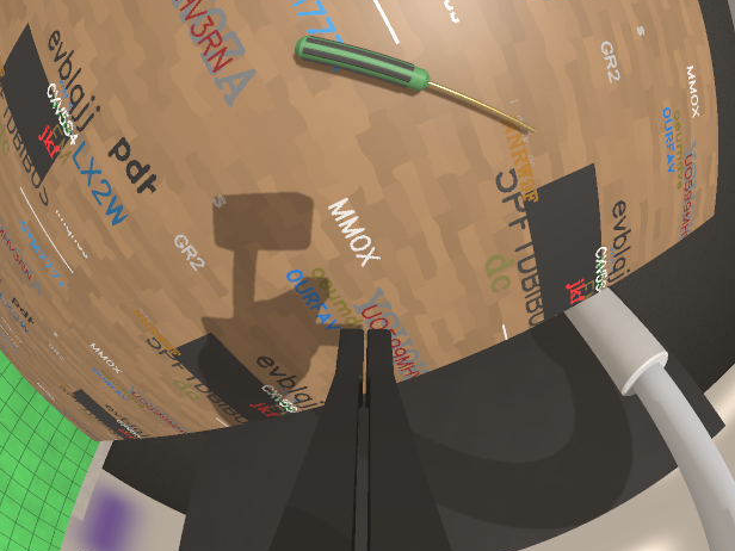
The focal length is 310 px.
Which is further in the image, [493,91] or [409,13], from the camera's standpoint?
[493,91]

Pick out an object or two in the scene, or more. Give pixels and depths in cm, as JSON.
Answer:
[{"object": "screwdriver", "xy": [381, 68], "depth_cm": 13.0}]

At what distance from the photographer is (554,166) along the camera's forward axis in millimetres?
171

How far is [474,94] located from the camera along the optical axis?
0.487 feet

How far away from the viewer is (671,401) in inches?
9.29

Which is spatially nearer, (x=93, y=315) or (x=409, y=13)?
(x=409, y=13)

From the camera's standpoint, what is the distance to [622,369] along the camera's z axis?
12.45 inches

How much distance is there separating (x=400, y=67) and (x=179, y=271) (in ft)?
0.651

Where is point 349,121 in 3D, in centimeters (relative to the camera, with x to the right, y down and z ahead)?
(-1.0, -8.4, 15.6)

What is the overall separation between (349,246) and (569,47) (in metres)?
0.195

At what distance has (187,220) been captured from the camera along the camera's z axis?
0.182 m

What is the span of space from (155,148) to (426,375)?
23.76 inches

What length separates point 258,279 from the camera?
209mm

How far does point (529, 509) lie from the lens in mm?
323

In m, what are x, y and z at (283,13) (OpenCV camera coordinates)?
(-0.045, -0.137, 0.120)

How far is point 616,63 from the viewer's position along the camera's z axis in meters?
0.128

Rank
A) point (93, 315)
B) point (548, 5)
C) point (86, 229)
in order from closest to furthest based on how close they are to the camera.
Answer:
point (548, 5), point (86, 229), point (93, 315)

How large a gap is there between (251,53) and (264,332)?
0.195m
